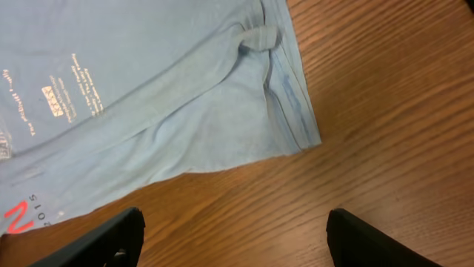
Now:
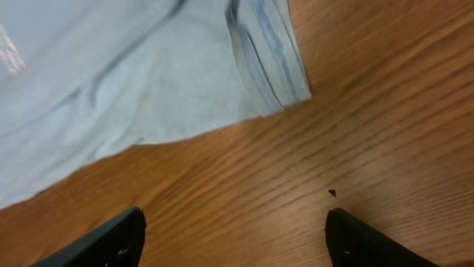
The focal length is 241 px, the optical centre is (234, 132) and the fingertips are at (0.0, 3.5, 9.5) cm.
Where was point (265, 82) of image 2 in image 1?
[289, 131]
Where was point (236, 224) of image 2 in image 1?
[260, 240]
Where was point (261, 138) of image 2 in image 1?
[283, 171]
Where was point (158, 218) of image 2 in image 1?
[195, 233]
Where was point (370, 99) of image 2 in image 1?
[365, 144]
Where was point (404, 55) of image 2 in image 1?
[386, 116]
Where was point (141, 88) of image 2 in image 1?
[193, 130]
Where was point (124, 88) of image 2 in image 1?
[180, 130]
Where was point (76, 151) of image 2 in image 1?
[137, 176]
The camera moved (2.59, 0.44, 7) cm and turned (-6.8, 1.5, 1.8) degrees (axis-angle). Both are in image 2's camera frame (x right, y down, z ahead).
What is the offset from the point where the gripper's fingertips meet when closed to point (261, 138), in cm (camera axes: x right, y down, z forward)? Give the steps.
In image 1: (283, 171)
Lens distortion: small
With the camera's turn undone = (283, 171) rotated by (6.8, -1.5, -1.8) degrees = (277, 141)
Parallax in x = 277 - 261 = 16 px
Pixels from centre = 277 - 234 = 43 px
Depth = (focal length * move right - pixels from centre * move ahead) / parallax = (241 * 2.59 - 43 * 7) / 16 = (624.19 - 301) / 16 = 323.19 / 16 = 20.2 cm
Right of the camera = (x - centre x) * depth / focal length = (261 - 234) * 20.2 / 241 = 2.3 cm
Down from the camera = (y - centre y) * depth / focal length = (138 - 132) * 20.2 / 241 = 0.5 cm
From the fingertips = (right, down, depth) - fingertips = (2.3, 0.5, 20.2) - (0.0, 3.5, 9.5) = (2.3, -3.0, 10.7) cm
Between the fingers? no
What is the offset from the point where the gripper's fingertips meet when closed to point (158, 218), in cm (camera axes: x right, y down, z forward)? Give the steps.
In image 1: (195, 233)
Lens distortion: small
With the camera's turn undone = (195, 233) rotated by (6.8, -1.5, -1.8) degrees = (193, 202)
Parallax in x = 193 - 158 = 35 px
Pixels from centre = 193 - 234 = -41 px
Depth = (focal length * move right - pixels from centre * move ahead) / parallax = (241 * 2.59 - (-41) * 7) / 35 = (624.19 - (-287)) / 35 = 911.19 / 35 = 26.0 cm
Right of the camera = (x - centre x) * depth / focal length = (158 - 234) * 26.0 / 241 = -8.2 cm
Down from the camera = (y - centre y) * depth / focal length = (218 - 132) * 26.0 / 241 = 9.3 cm
From the fingertips = (right, down, depth) - fingertips = (-8.2, 9.3, 26.0) - (0.0, 3.5, 9.5) = (-8.2, 5.8, 16.5) cm
Between the fingers? no
